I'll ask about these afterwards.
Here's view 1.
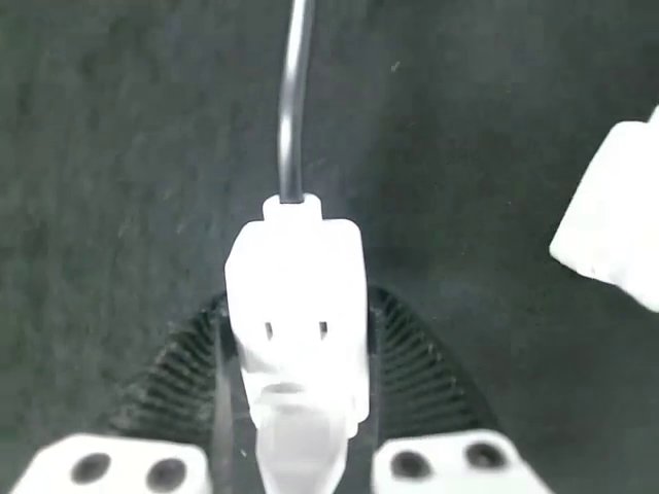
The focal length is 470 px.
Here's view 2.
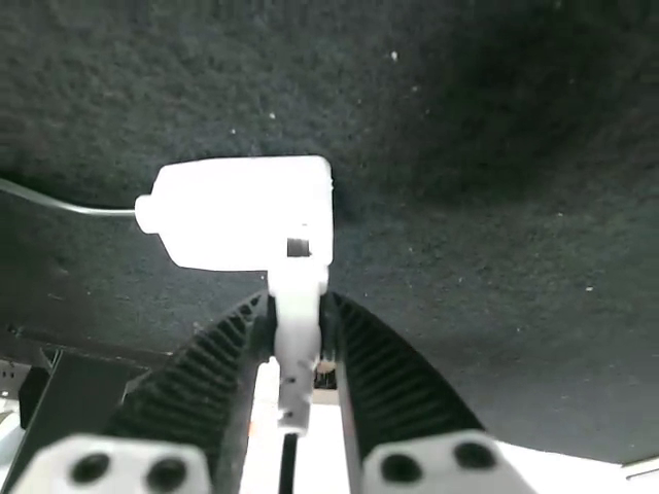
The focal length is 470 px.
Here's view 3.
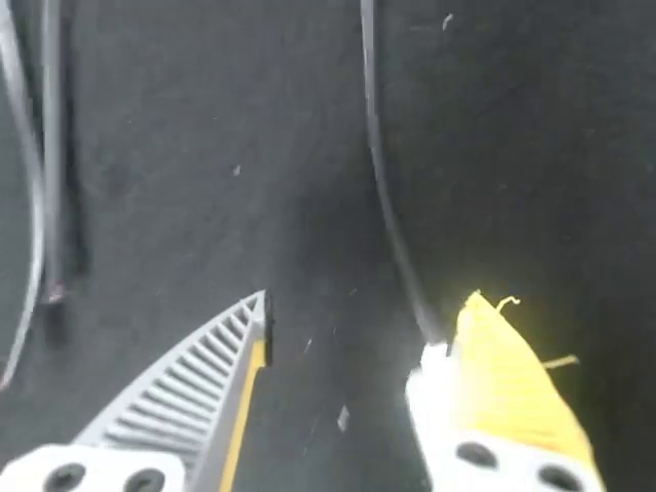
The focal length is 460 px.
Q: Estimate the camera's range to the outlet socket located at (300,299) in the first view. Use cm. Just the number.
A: 11.2
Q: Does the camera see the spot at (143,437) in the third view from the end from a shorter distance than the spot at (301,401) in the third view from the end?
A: yes
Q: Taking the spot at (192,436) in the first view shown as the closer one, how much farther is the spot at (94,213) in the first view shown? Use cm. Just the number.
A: 7.4
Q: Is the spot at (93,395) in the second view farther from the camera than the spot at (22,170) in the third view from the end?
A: yes
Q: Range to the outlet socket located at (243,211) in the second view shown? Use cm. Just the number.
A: 12.9
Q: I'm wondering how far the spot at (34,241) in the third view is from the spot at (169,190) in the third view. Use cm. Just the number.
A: 4.8
